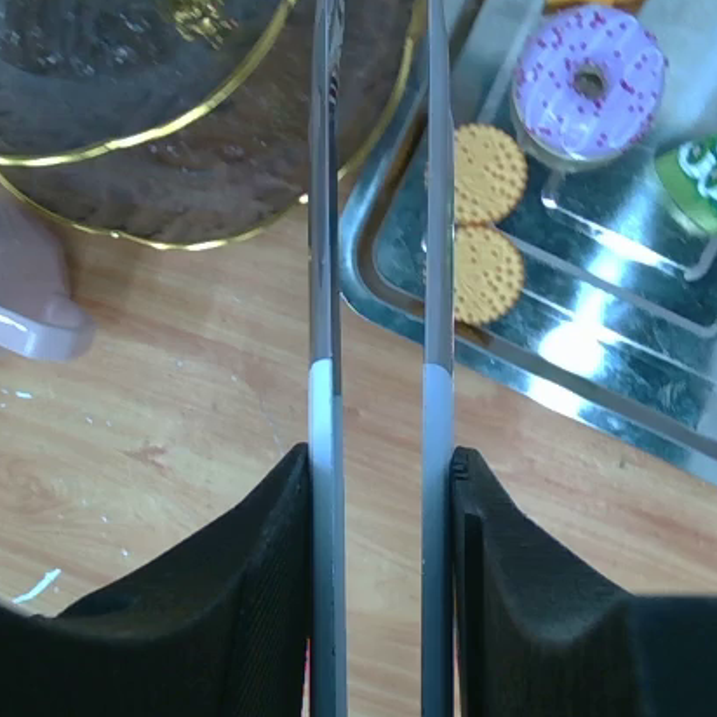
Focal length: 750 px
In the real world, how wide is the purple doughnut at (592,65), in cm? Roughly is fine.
Roughly 6 centimeters.
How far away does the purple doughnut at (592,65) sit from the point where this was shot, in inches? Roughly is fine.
About 13 inches.
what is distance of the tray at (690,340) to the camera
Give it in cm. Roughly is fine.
Looks like 38 centimeters.
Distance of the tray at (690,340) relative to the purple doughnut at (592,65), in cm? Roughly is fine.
Looks like 14 centimeters.
